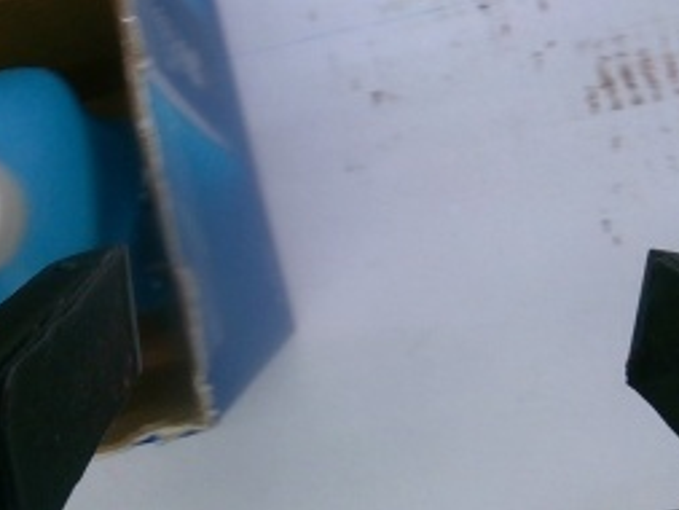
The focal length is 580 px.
> Give the depth of the point at <623, 414> relative to the camera.
32.8 cm
> camera to the point at <89, 44> longer than camera to the point at <661, 199>? (Y/N)
N
> Out of the point at <403, 301> and the point at <229, 191>, which is closer in?
the point at <229, 191>
> Tell me the distance from the viewpoint to the point at <352, 44>.
32.2 cm
> The point at <465, 199> — depth?
32.5 cm
> How far would I have to move to get from the point at <352, 44> to the point at <623, 414> in a straight line?
25.5 cm
